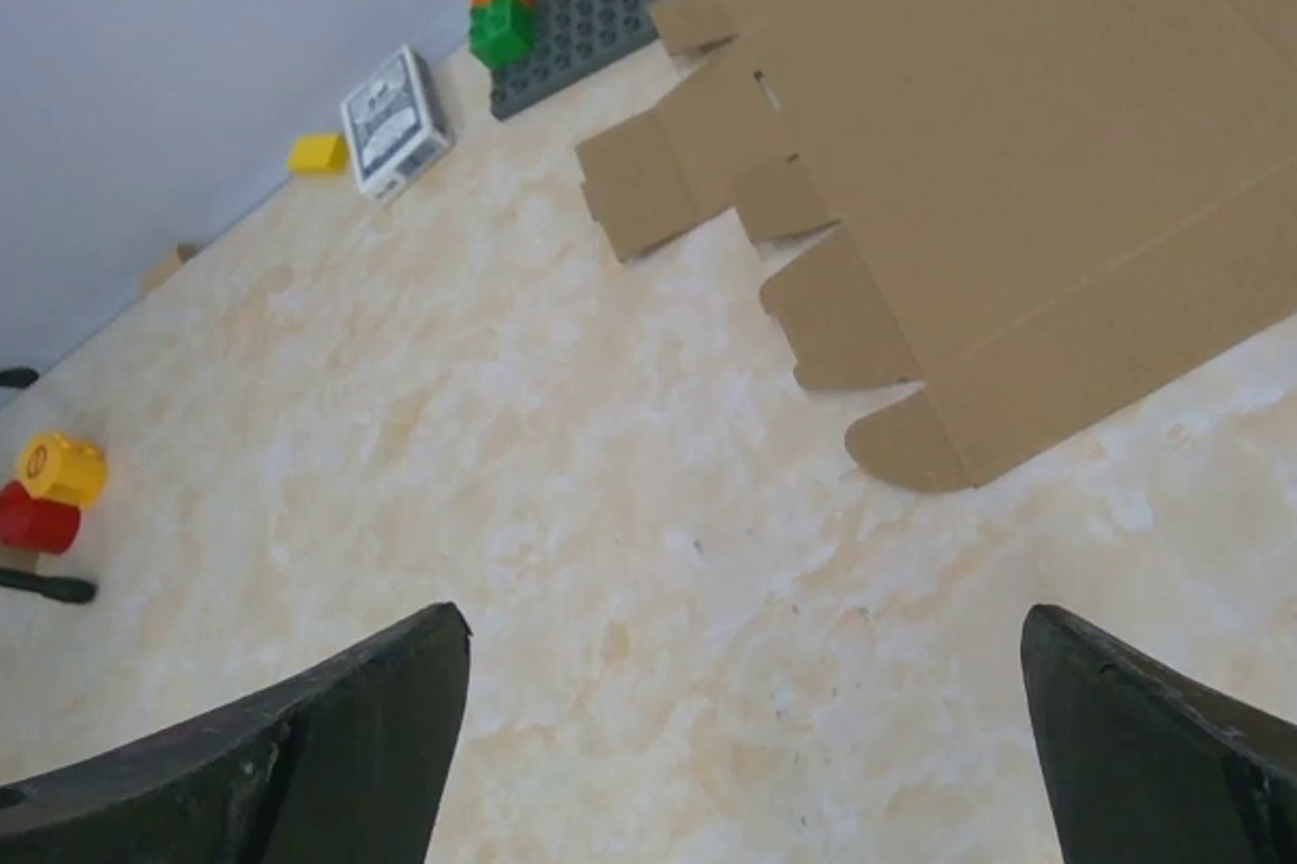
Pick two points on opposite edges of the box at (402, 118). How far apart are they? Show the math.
True span ≈ 7.0 cm
Edges: (352, 163), (432, 92)
Span in the image = √((432 − 352)² + (163 − 92)²) = 107 px
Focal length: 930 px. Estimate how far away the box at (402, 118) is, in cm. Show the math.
Distance from the camera = focal length × true span / span in the image = 930 × 7.0 / 107 = 60.8 cm
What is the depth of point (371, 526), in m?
0.512
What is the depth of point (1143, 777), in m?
0.102
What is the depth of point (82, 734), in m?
0.592
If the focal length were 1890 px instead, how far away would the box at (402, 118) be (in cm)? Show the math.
Distance from the camera = focal length × true span / span in the image = 1890 × 7.0 / 107 = 123.6 cm
